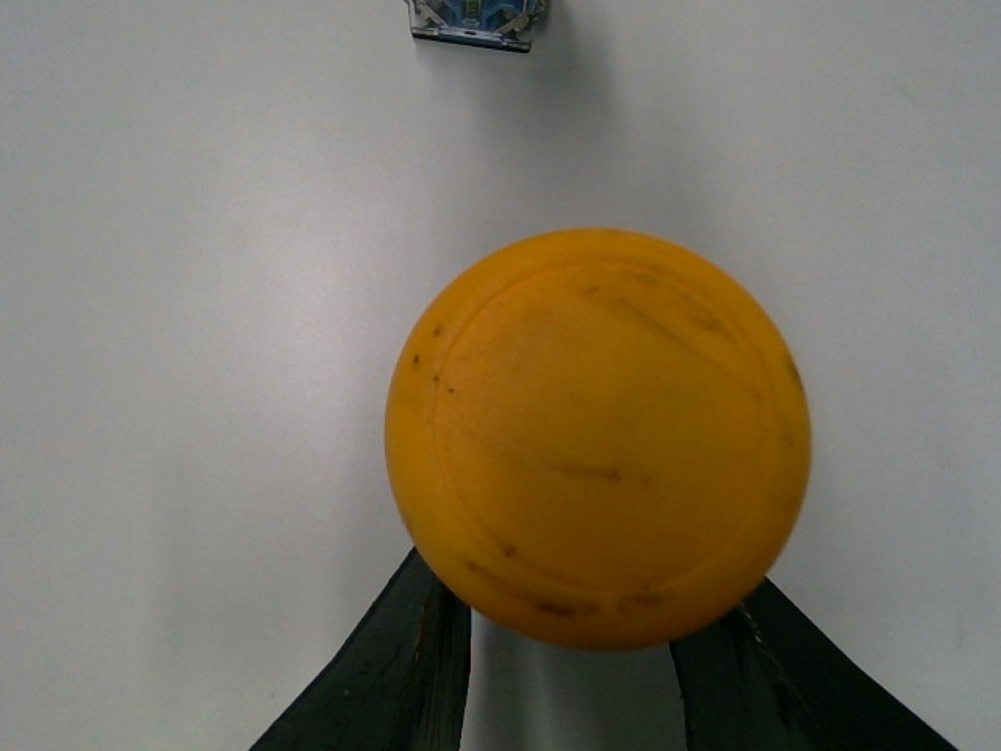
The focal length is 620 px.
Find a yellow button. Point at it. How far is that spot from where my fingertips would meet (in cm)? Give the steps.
Where the fingertips would meet: at (550, 523), depth ≈ 10.0 cm
Yellow button: at (599, 421), depth ≈ 6.2 cm
Forward = object depth − fingertip depth = 6.2 − 10.0 = -3.8 cm
Right of the fingertips ≈ 0.2 cm
Down from the fingertips ≈ -1.9 cm
Distance = √(forward² + right² + down²) = √((-3.8)² + 0.2² + (-1.9)²) = 4.3 cm
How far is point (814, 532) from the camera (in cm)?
13.8
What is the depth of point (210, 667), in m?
0.124
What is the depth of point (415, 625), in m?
0.069
